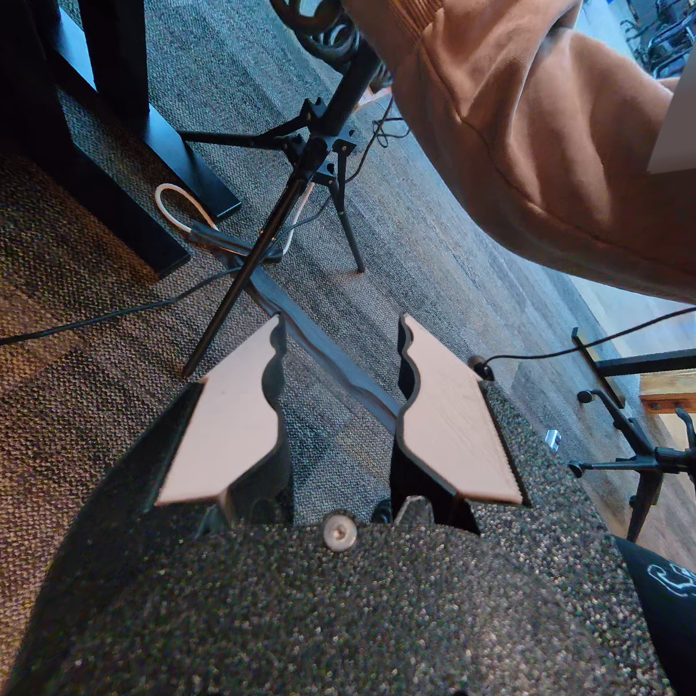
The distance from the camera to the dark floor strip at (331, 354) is 75.3 cm.
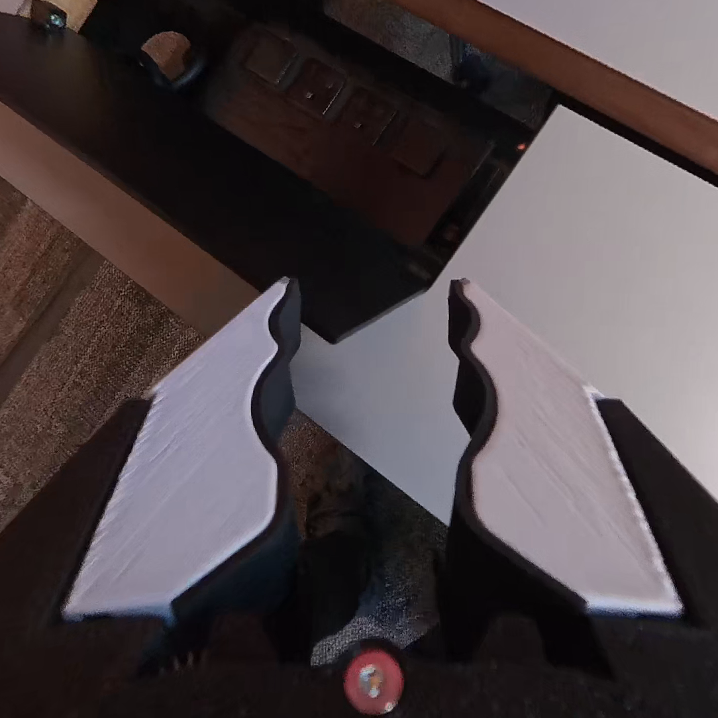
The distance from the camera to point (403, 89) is 31.0 cm.
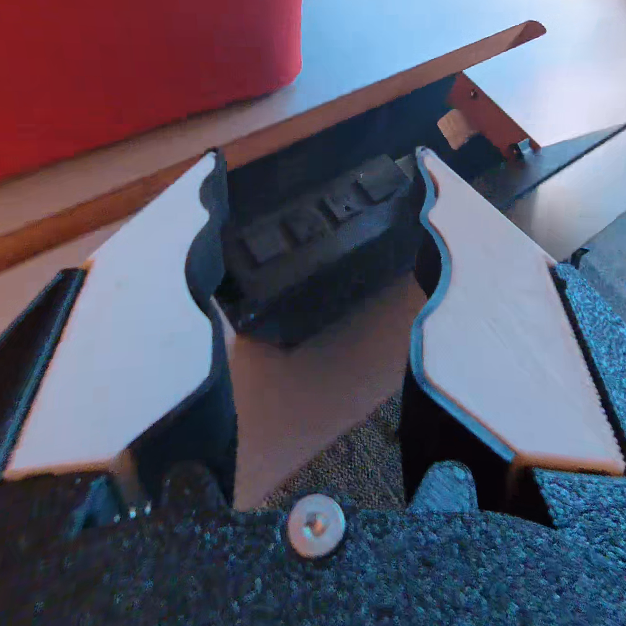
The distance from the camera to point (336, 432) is 25.5 cm.
